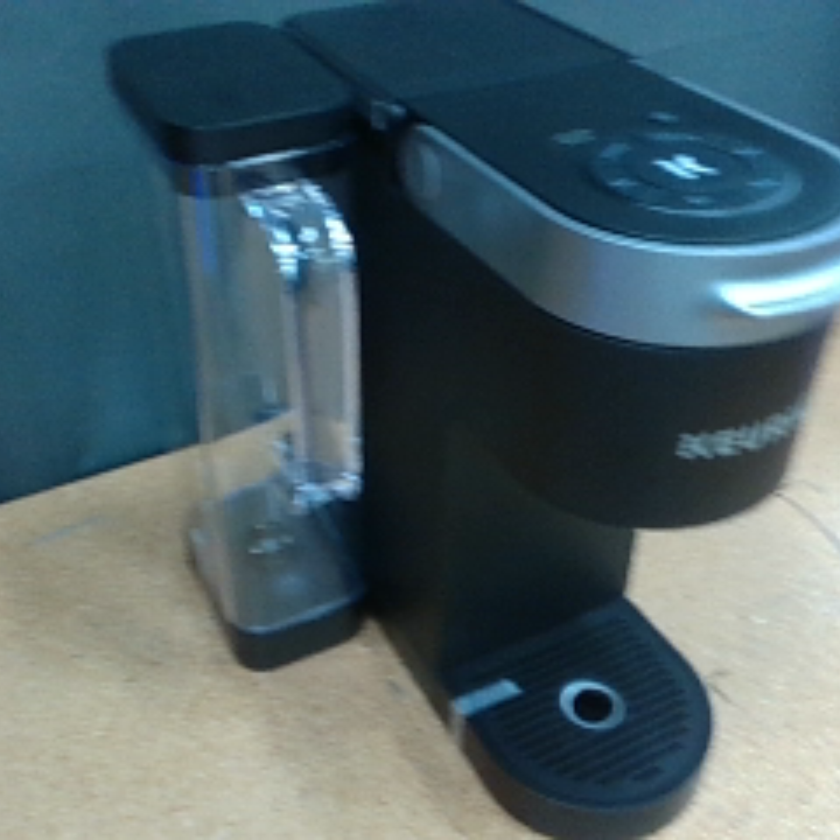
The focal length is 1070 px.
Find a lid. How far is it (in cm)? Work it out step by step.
Location: (222, 96)
Edges: (129, 107), (336, 77)
Span in pixels = √((336 − 129)² + (107 − 77)²) = 209 px
Real span ≈ 8.4 cm
Distance from the camera = focal length × real span / span in pixels = 1070 × 8.4 / 209 = 43.0 cm
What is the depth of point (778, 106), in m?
0.900
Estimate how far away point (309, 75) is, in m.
0.438
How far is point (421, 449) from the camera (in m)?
0.474
